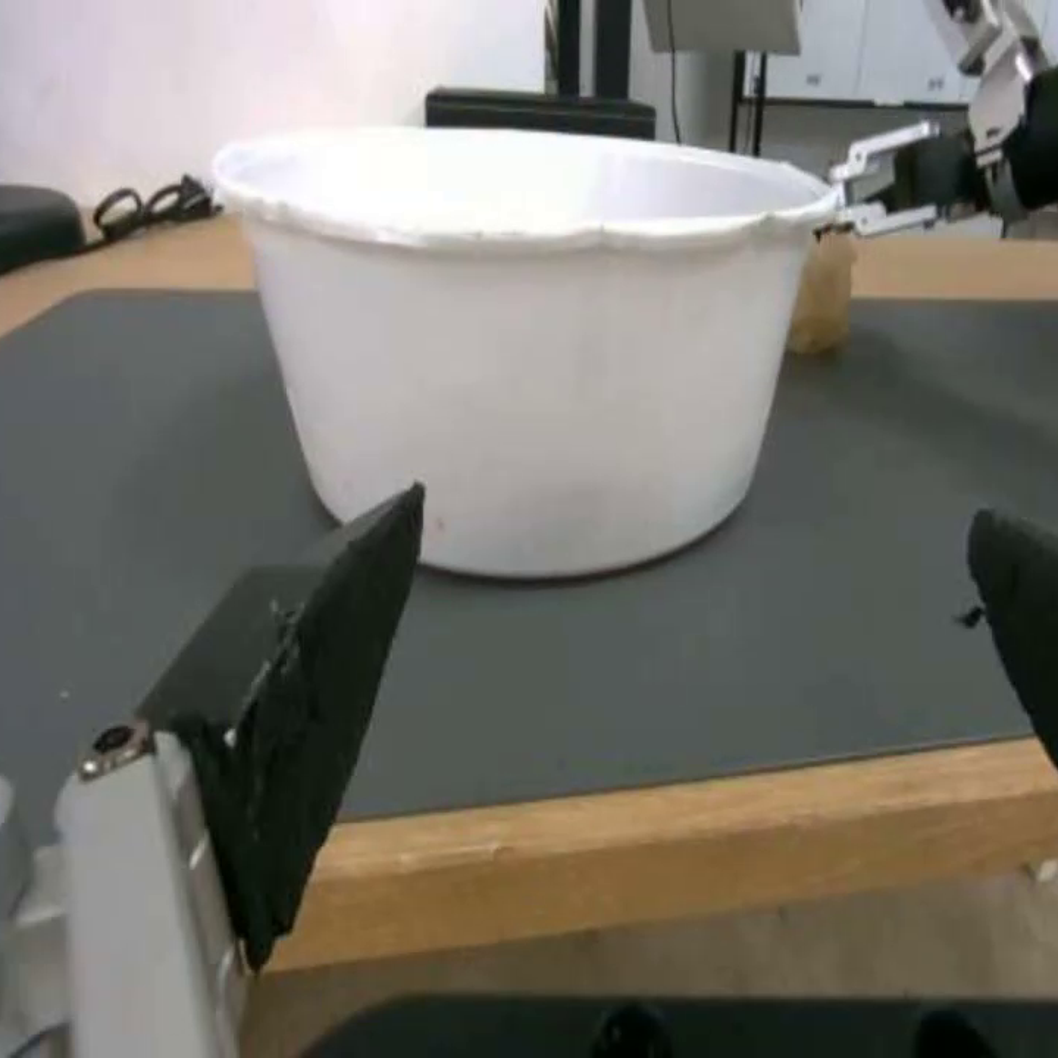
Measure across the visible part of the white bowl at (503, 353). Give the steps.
Real span ~ 17.6 cm
Endpoints: (273, 339), (778, 371)
Span in the image = sqrt((778 - 273)**2 + (371 - 339)**2) = 506 px
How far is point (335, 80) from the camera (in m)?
0.687
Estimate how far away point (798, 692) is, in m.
0.215
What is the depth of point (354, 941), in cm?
16.7
